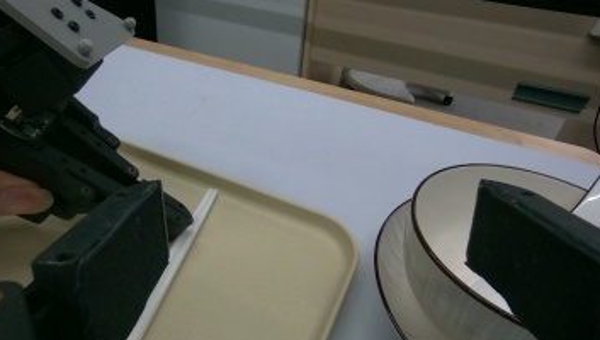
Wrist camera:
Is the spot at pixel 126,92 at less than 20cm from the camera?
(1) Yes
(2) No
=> 2
